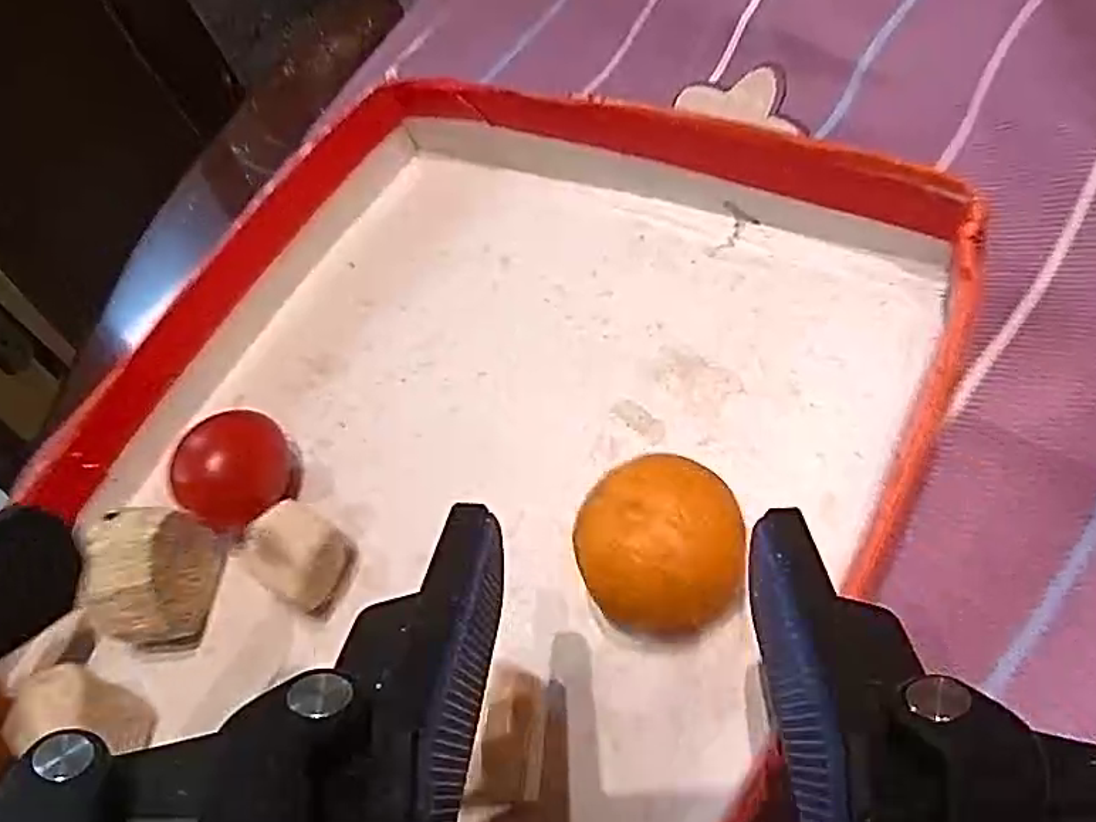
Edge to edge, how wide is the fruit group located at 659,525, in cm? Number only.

3.2

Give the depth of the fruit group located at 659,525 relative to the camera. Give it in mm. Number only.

158

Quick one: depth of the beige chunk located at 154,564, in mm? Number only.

179

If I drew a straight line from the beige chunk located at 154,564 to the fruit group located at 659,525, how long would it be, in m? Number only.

0.121

